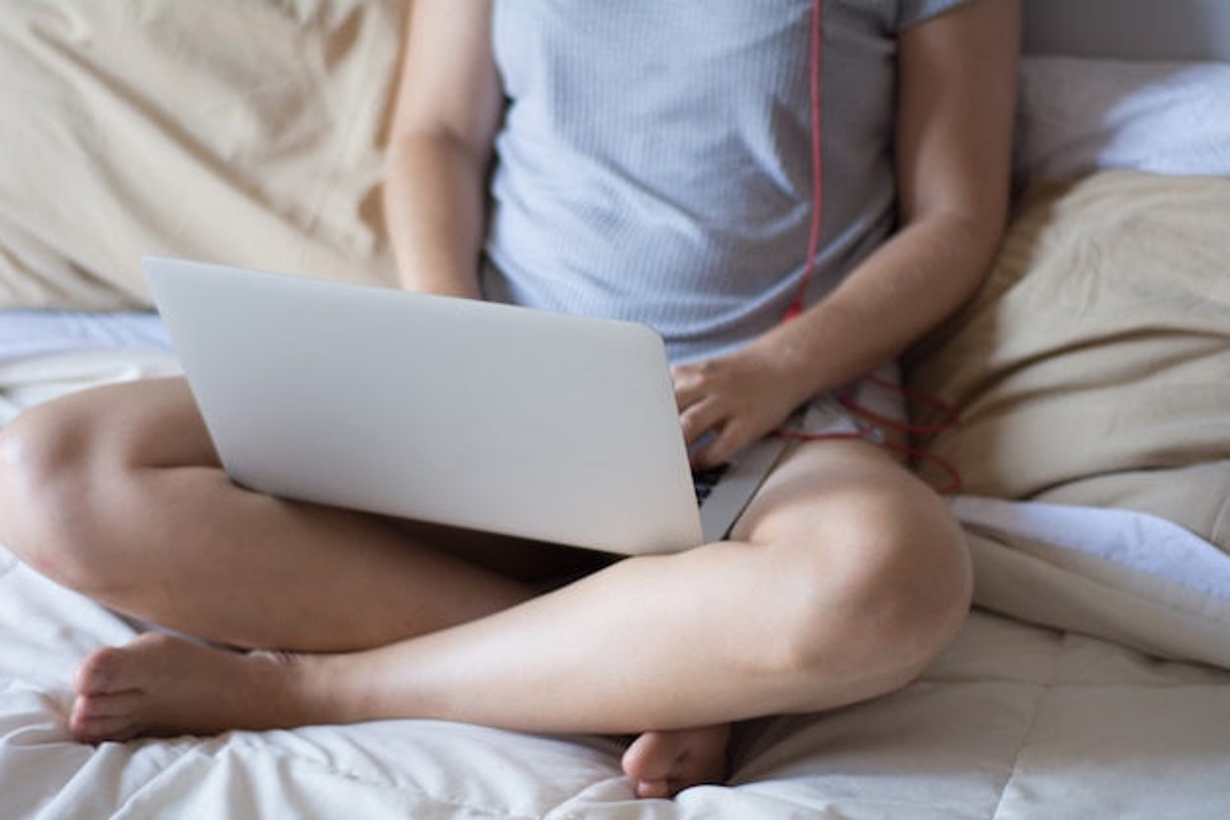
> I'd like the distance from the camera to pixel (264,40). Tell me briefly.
The depth is 6.0 ft.
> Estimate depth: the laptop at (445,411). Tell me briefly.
The laptop at (445,411) sits about 4.4 ft away.
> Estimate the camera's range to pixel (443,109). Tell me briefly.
That's 5.8 ft.
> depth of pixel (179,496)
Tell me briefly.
4.9 ft, roughly.
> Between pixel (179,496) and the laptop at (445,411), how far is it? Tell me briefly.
Just about 0.8 ft.
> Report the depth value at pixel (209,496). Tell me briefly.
Roughly 4.9 ft.
